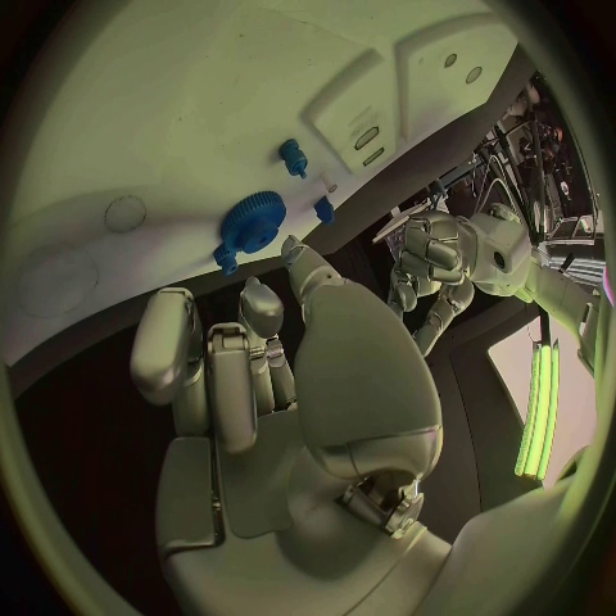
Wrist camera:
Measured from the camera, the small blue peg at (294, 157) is 9.1 centimetres away.
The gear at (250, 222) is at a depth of 12.8 centimetres.
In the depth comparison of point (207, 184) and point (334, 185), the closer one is point (207, 184).
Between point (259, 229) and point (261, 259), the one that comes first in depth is point (259, 229).
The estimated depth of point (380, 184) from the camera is 24.5 centimetres.
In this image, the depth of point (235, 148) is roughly 7.3 centimetres.
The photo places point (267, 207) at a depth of 12.4 centimetres.
